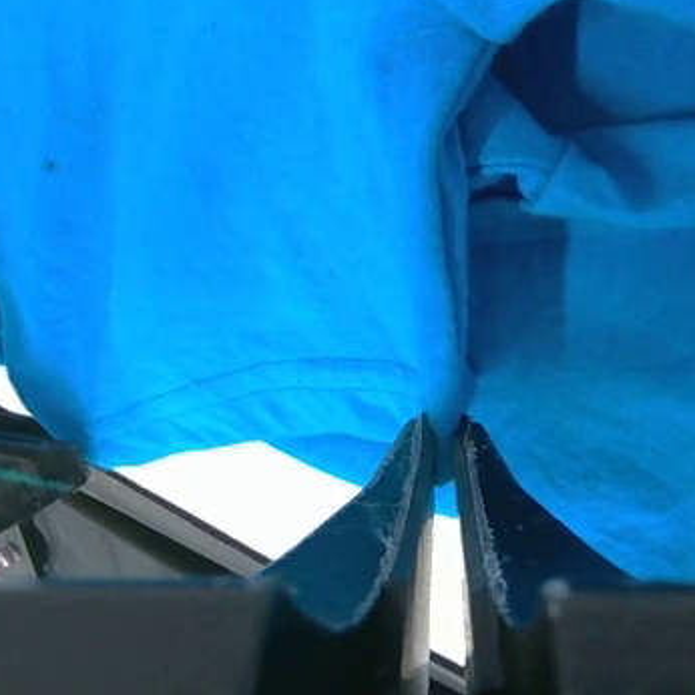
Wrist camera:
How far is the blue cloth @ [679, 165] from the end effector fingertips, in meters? 0.066 m
